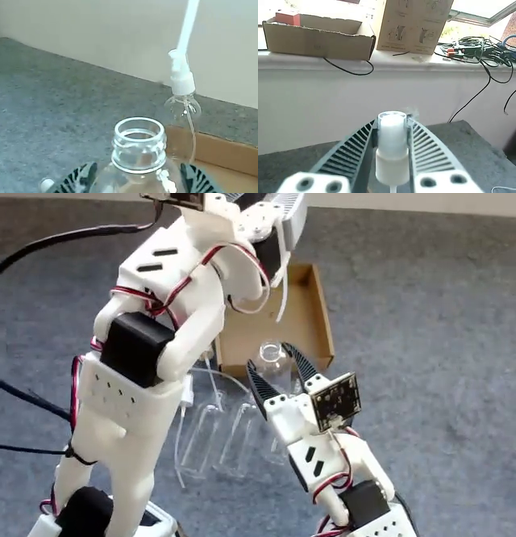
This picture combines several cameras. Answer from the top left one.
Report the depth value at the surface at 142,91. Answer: About 50.5 cm from the camera.
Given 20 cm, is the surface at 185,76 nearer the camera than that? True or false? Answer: false
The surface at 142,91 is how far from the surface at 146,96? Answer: Estimated: 1.7 cm.
